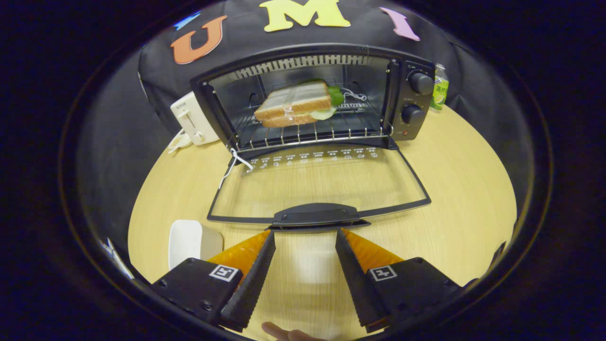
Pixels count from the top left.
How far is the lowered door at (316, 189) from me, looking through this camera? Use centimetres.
About 19.9 cm from the camera.
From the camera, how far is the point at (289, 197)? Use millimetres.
Looks like 193 mm.
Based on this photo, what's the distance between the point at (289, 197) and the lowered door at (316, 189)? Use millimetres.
Looks like 36 mm.
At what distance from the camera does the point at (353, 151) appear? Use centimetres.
It's 23.9 cm away.
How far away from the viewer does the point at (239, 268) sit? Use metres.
Maybe 0.076 m.
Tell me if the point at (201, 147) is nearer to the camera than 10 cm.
no
